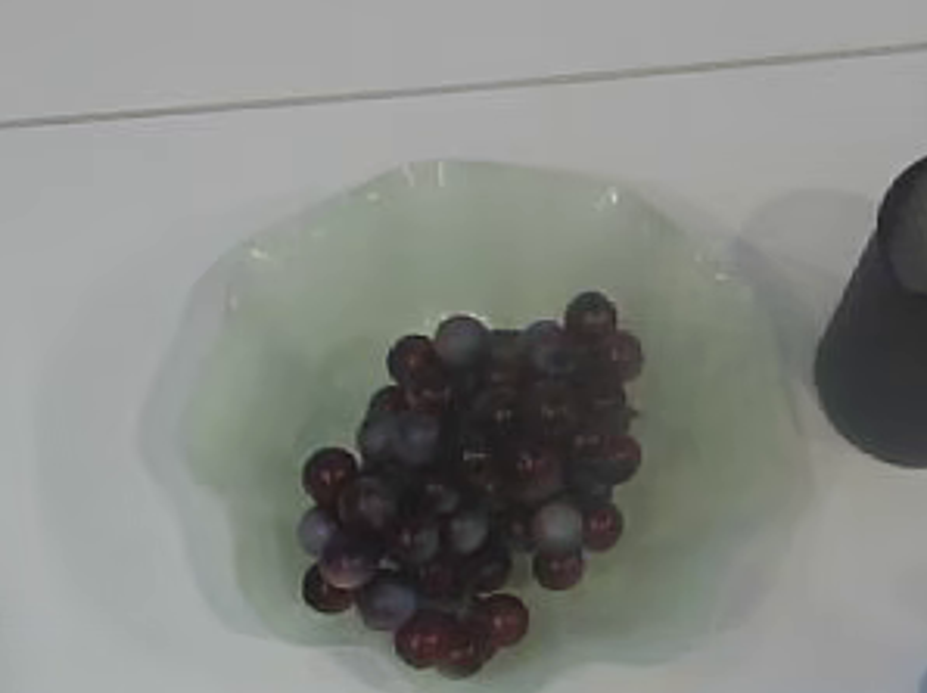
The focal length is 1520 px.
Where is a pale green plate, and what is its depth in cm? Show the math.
Pixel: (427, 240)
Opposite edges: (225, 507), (769, 340)
Apparent size = sqrt((769 - 225)^2 + (507 - 340)^2) = 569 px
True size: about 21.1 cm
Distance from the camera = focal length * true size / apparent size = 1520 * 21.1 / 569 = 56.4 cm
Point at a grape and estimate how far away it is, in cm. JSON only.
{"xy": [325, 473], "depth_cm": 49.8}
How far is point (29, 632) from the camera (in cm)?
55.4
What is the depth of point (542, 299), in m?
0.62
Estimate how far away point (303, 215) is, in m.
0.58
